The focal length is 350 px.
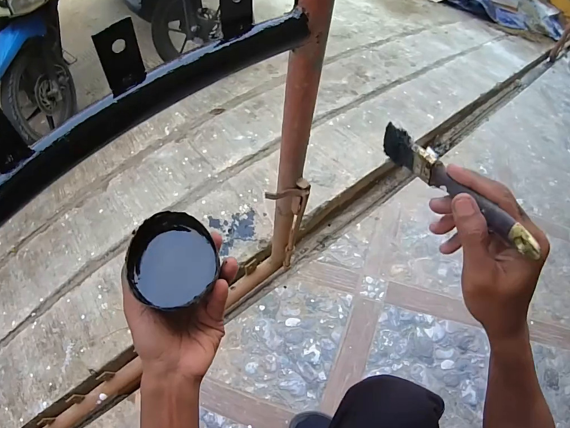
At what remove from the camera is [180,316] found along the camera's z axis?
1.002 feet

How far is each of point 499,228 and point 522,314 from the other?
7.5 cm

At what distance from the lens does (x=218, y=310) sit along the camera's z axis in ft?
0.972

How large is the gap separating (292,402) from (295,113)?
1.976 feet

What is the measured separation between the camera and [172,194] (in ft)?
3.565

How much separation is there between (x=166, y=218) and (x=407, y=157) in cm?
21.9

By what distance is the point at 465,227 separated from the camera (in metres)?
0.219

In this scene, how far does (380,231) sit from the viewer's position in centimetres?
96.2

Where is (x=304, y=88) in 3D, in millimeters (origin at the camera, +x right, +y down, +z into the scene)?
(24, -155, 408)

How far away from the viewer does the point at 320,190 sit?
1065mm

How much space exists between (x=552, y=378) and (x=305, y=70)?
913 millimetres

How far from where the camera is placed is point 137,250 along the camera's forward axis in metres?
0.298

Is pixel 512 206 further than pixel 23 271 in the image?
No

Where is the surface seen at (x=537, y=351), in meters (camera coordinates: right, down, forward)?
(0.666, 0.340, 0.677)

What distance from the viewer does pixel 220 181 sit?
3.642ft

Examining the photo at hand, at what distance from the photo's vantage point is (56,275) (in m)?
0.937

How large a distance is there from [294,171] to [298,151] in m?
0.049

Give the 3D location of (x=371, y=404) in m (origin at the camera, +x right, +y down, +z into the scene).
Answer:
(0.087, 0.188, 0.301)

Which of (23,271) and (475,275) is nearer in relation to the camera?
(475,275)

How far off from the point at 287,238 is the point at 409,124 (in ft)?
2.553
